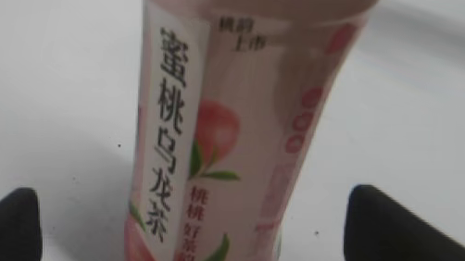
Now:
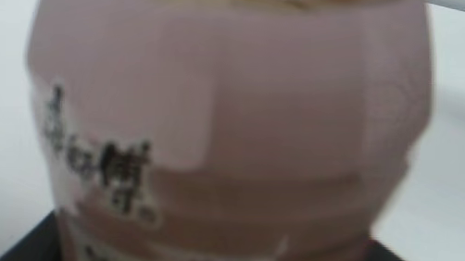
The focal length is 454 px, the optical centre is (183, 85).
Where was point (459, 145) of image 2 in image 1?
out of view
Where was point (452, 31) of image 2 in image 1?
out of view
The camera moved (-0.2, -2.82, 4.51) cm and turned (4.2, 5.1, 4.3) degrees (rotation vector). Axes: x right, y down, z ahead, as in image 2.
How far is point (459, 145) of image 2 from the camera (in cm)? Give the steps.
Same point in image 1: out of view, so can't triangulate
Depth by eye: about 33.4 cm
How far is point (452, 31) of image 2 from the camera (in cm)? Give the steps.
Same point in image 1: out of view, so can't triangulate
Depth by eye: about 51.3 cm
